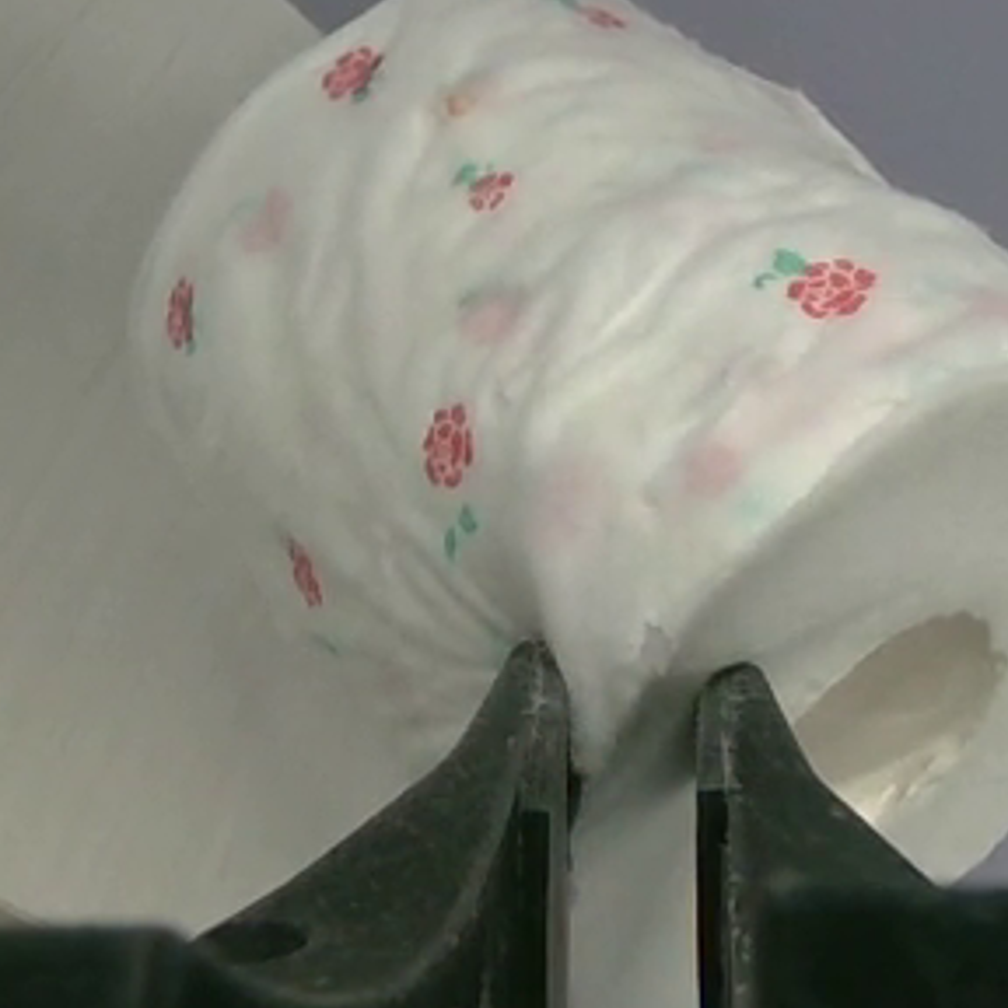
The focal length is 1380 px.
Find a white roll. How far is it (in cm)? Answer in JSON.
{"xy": [551, 337], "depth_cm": 13.9}
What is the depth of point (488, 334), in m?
0.145
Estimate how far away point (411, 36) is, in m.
0.167
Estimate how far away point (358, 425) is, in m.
0.154
